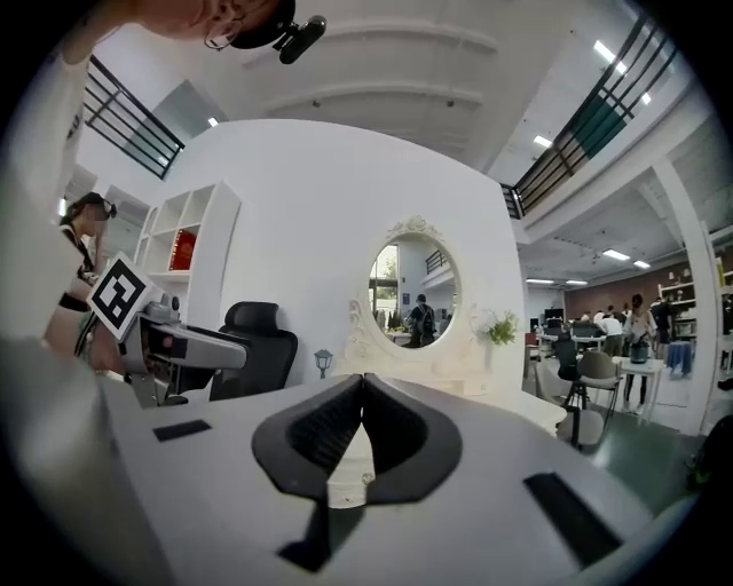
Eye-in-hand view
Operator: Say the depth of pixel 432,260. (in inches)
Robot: 36.6 inches
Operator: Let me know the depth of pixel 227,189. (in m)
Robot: 0.914 meters
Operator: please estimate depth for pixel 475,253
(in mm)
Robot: 898 millimeters
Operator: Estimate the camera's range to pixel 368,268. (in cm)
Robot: 83.9 centimeters
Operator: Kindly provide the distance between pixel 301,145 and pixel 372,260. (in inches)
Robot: 50.3 inches
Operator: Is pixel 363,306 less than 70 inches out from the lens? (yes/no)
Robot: yes
